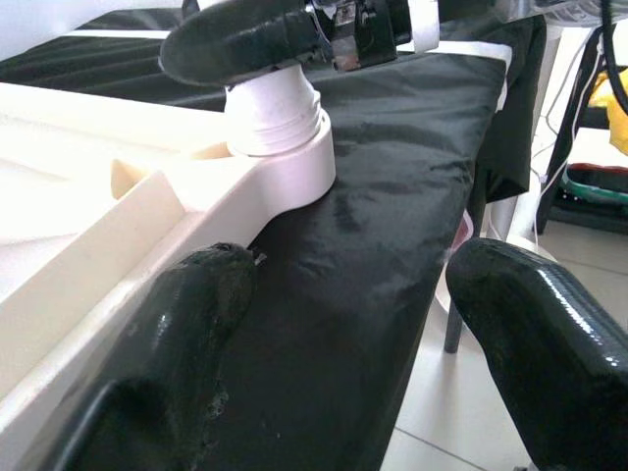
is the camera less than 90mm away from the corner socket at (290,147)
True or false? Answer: False.
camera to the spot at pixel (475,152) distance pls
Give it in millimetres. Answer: 238mm.
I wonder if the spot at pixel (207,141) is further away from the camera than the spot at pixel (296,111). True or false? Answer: True.
